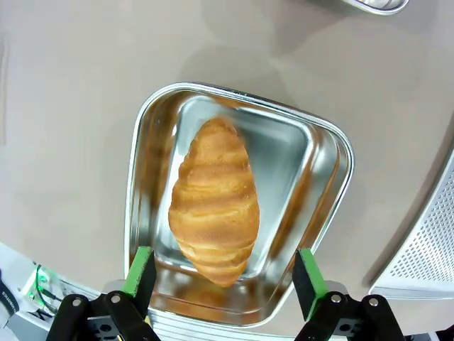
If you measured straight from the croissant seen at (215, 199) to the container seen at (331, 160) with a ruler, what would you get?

8.1 centimetres.

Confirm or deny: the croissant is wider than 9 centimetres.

Nope.

